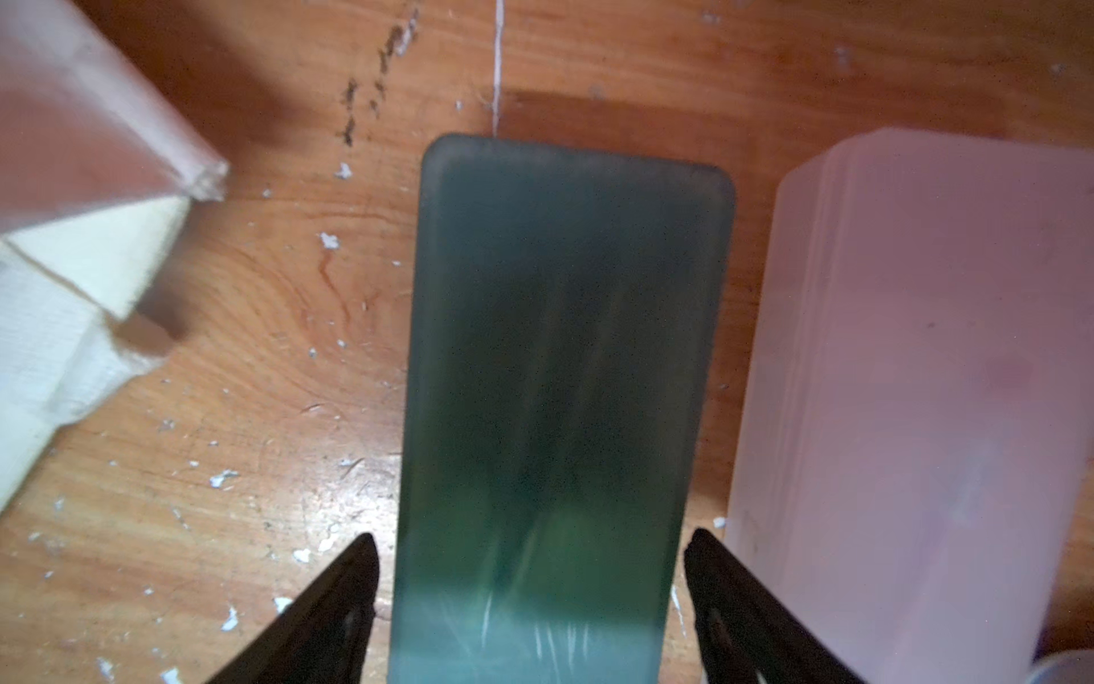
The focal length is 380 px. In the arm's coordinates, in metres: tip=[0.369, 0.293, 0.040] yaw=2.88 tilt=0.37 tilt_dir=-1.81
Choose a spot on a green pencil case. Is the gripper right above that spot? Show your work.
Green pencil case: at (563, 355)
Spot straight below the gripper: (538, 553)
Error right in the picture ~ 0.004 m
Error up in the picture ~ 0.048 m
Picture right, in the arm's axes = (cos(yaw), sin(yaw)) = (cos(2.88), sin(2.88)) = (-0.966, 0.259)
Picture up, in the arm's axes = (-sin(yaw), cos(yaw)) = (-0.259, -0.966)
Move = error right * picture right + error up * picture up = 0.004 * (-0.966, 0.259) + 0.048 * (-0.259, -0.966) = (-0.016, -0.045) m
New position = tip + move = (0.369, 0.293) + (-0.016, -0.045) = (0.353, 0.248) m
Distance to move = sqrt((-0.016)**2 + (-0.045)**2) = 0.048 m
Lined up (within 0.02 m)? 0.048 >= 0.02, so no
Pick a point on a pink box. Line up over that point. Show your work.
Pink box: at (918, 385)
Spot straight below the gripper: (538, 553)
Error right in the picture ~ 0.105 m
Error up in the picture ~ 0.037 m
Picture right, in the arm's axes = (cos(yaw), sin(yaw)) = (cos(2.88), sin(2.88)) = (-0.966, 0.259)
Picture up, in the arm's axes = (-sin(yaw), cos(yaw)) = (-0.259, -0.966)
Move = error right * picture right + error up * picture up = 0.105 * (-0.966, 0.259) + 0.037 * (-0.259, -0.966) = (-0.111, -0.009) m
New position = tip + move = (0.369, 0.293) + (-0.111, -0.009) = (0.258, 0.284) m
Distance to move = sqrt((-0.111)**2 + (-0.009)**2) = 0.111 m
Lined up before the move (within 0.02 m)? 0.111 >= 0.02, so no
